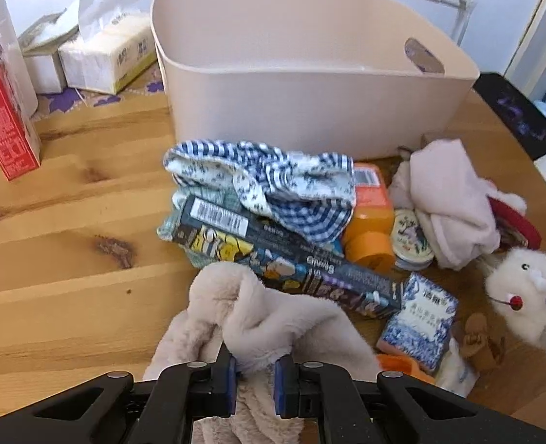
Point [81, 212] lies at roughly 11.5 inches from the camera.
Comparing how far point [446, 204] and point [263, 401] are from the camera, the nearer is point [263, 401].
Point [369, 331] sits 10.0 inches from the camera.
